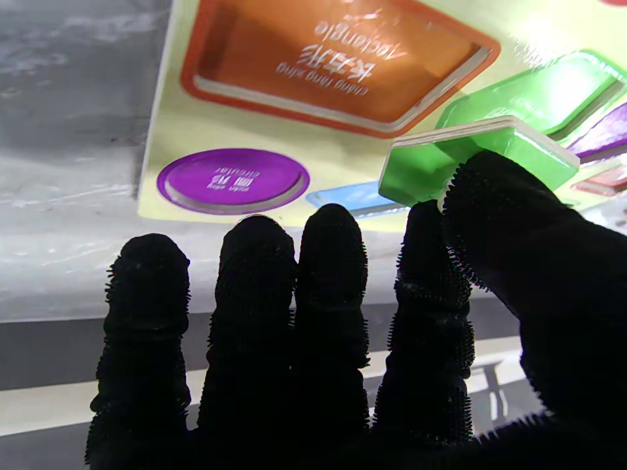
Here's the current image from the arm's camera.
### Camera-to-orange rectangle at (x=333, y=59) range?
75 millimeters

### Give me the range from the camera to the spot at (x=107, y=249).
183 millimeters

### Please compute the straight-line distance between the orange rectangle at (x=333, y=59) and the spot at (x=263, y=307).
61 millimeters

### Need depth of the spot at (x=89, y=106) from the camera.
84 millimeters

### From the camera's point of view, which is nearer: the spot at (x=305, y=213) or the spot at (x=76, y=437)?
The spot at (x=305, y=213)

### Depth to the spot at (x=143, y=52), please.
71 millimeters

